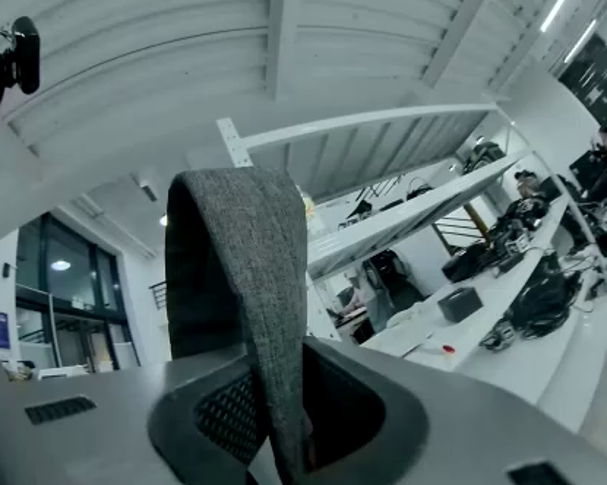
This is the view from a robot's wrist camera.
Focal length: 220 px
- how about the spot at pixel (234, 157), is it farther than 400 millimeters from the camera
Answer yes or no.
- Yes.
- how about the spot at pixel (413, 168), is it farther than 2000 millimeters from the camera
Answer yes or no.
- No.
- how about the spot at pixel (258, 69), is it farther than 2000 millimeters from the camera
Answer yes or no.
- No.
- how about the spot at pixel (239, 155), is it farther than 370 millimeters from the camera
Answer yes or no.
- Yes.
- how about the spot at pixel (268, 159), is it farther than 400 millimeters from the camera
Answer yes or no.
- Yes.
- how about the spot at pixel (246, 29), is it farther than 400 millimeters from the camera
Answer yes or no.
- Yes.
